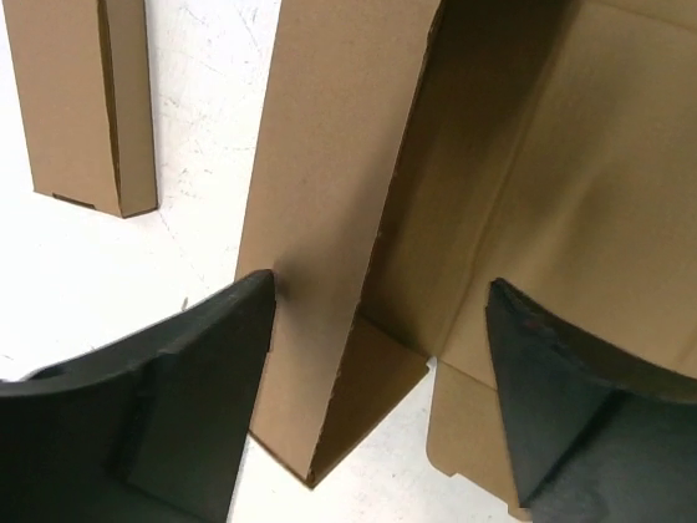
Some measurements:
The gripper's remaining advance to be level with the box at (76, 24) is 15.5 cm.
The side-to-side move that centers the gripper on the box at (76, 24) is 16.1 cm to the left.
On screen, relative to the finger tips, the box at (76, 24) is higher.
